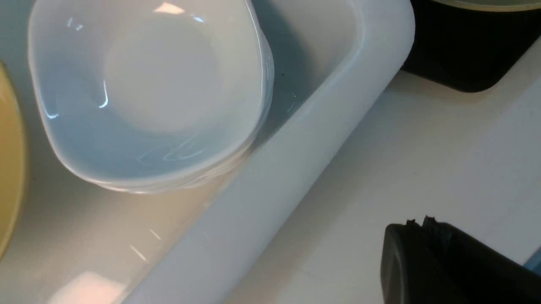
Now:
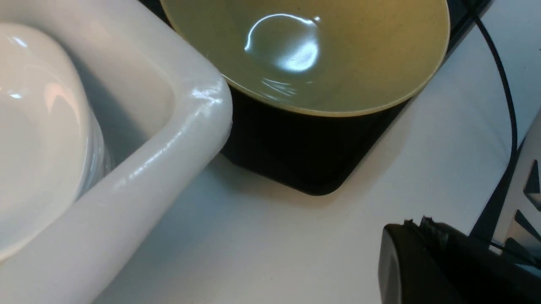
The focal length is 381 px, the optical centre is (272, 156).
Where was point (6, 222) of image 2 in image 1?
[203, 131]
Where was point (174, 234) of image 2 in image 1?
hidden
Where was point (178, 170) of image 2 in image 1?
[362, 97]
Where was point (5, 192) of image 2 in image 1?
[196, 104]
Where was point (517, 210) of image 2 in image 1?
out of view
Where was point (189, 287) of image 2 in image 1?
[337, 177]
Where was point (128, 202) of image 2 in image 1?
[321, 129]
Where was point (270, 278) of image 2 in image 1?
[412, 173]
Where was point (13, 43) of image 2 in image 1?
out of view
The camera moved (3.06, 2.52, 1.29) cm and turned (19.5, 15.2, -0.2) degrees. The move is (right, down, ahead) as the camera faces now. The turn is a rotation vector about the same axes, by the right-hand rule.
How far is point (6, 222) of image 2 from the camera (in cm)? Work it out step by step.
In image 1: (203, 131)
Lens distortion: small
Without the rotation = (203, 131) rotated by (-19.5, -15.2, 0.2) degrees = (84, 268)
Disparity in x = 84 - 6 = 78 px
Pixels from centre = 84 - 272 = -188 px
Depth = (focal length * move right - pixels from centre * move ahead) / disparity = (381 * 3.06 - (-188) * 1.29) / 78 = (1165.86 - (-242.52)) / 78 = 1408.38 / 78 = 18.1 cm
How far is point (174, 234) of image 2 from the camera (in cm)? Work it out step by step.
In image 1: hidden, so can't triangulate
Depth ≈ 27.5 cm
